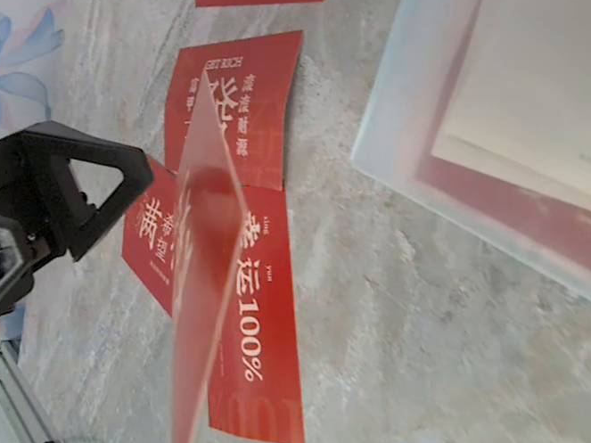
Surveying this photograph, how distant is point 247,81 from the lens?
39.3 centimetres

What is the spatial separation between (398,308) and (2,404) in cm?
64.7

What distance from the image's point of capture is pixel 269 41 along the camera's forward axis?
38.3 centimetres

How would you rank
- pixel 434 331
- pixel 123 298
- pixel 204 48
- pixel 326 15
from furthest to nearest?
pixel 123 298 → pixel 204 48 → pixel 326 15 → pixel 434 331

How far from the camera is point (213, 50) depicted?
0.429 m

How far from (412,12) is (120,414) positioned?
0.391 meters

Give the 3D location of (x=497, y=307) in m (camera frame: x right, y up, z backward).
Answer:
(0.080, -0.032, -0.275)

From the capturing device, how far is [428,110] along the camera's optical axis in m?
0.275

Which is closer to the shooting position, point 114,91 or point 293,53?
point 293,53

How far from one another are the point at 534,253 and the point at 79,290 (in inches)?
18.59

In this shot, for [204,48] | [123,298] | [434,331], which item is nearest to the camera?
[434,331]

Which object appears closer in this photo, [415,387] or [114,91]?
[415,387]

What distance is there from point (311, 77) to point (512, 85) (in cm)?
13.7

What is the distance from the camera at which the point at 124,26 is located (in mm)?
545

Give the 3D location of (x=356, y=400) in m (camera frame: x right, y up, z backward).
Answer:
(0.027, -0.083, -0.329)

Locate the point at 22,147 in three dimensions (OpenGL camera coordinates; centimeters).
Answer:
(-13.5, 3.4, -27.4)

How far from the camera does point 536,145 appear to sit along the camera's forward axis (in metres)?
0.240

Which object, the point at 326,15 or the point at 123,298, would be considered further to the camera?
the point at 123,298

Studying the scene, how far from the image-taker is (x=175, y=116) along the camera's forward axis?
45.9 cm

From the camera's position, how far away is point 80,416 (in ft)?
1.886

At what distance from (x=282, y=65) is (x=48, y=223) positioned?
0.169 meters

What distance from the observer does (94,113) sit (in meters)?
0.588
